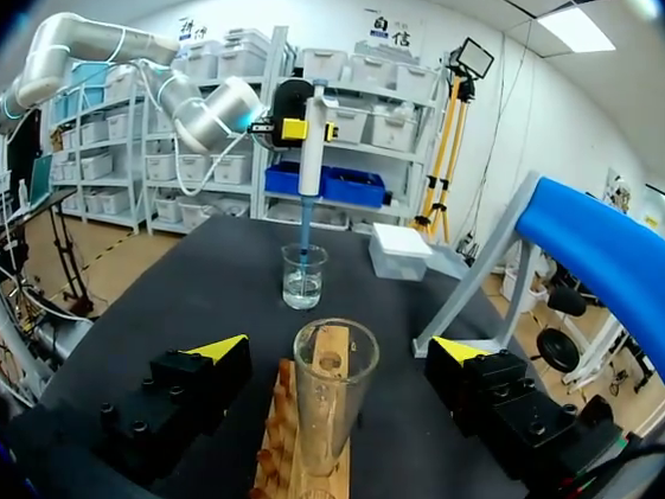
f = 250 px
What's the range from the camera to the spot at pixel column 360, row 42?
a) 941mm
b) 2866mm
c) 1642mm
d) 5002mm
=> c
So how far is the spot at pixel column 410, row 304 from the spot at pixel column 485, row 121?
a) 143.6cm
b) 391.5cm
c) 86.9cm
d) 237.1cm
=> d
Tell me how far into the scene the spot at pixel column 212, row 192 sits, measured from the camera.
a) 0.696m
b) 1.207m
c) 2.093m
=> c
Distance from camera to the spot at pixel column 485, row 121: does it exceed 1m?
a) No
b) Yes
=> b
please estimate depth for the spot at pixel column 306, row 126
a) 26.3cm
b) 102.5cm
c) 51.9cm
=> a
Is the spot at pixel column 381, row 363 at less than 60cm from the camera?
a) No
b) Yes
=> b
